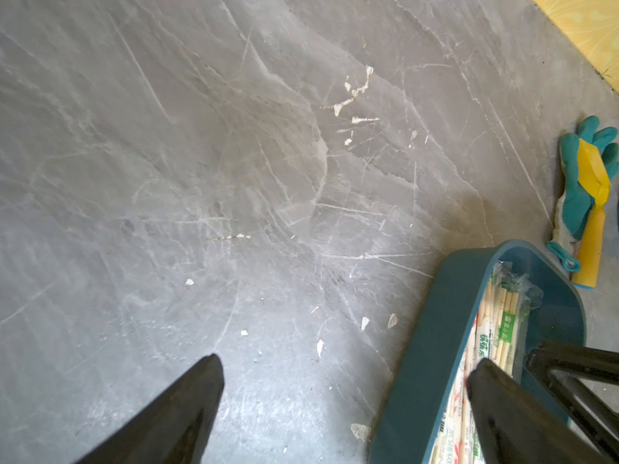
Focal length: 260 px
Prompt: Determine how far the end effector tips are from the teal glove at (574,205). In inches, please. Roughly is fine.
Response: 17 in

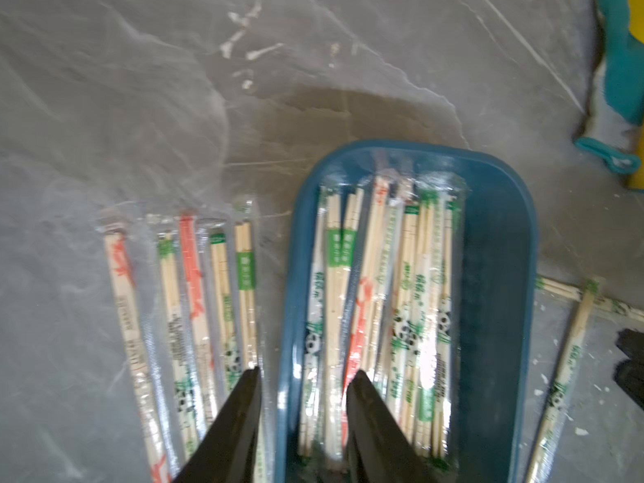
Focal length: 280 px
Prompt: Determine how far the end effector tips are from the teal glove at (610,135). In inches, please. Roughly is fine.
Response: 14 in

